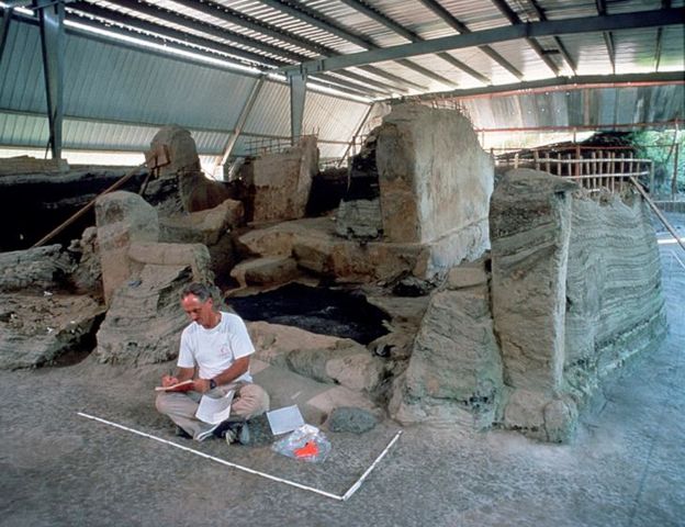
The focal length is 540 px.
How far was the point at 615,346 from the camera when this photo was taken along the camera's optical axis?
5.29m

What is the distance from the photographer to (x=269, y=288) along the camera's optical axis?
8.05 m

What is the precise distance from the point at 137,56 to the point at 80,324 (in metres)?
11.0

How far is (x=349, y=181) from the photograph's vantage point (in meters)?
8.57

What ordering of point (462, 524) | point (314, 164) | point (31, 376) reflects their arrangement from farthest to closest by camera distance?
1. point (314, 164)
2. point (31, 376)
3. point (462, 524)

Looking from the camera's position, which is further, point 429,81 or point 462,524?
point 429,81

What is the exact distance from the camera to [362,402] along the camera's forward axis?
4598 mm

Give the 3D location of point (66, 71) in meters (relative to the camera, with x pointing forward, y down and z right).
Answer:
(13.70, -4.89, -7.04)

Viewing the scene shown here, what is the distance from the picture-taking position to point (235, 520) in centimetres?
305

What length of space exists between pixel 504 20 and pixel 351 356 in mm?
11044

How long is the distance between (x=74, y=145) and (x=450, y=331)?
14.9 m

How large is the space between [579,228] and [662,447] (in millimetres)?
1849

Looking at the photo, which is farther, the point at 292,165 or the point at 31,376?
the point at 292,165

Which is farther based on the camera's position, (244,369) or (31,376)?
(31,376)

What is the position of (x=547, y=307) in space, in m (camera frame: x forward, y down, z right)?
(4.06, 0.34, 1.55)

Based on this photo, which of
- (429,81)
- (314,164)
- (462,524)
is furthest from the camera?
(429,81)

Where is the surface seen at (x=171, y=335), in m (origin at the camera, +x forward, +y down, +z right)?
(5.56, 0.74, -1.77)

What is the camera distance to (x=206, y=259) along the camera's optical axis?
6.14 metres

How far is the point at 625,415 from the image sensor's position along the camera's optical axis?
4418 mm

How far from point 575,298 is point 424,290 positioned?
2934 mm

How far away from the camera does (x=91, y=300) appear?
664 centimetres

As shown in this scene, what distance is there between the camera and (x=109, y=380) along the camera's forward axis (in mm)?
5211

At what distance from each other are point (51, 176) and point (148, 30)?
19.0 feet
